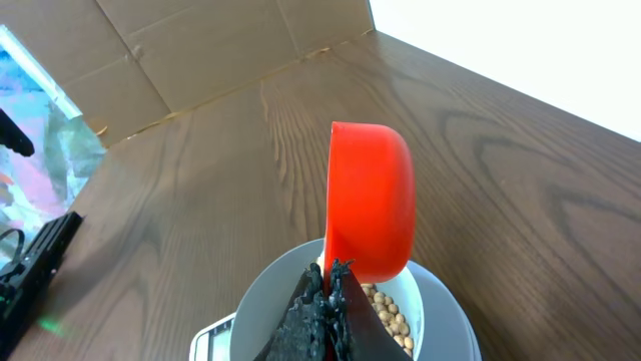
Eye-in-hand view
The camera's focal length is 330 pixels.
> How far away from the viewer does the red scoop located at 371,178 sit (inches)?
4.2 inches
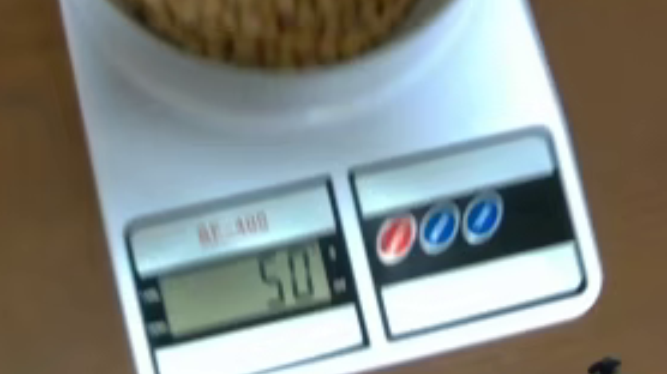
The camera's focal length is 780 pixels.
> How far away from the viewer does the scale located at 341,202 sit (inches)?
9.8 inches
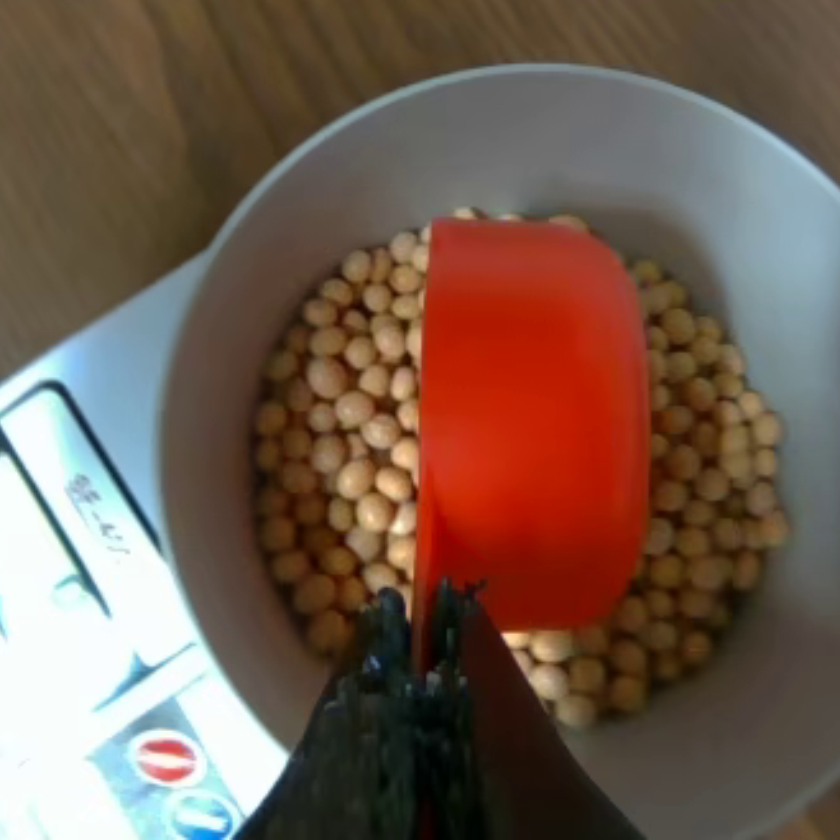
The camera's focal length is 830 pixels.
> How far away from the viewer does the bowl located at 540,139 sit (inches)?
5.8 inches
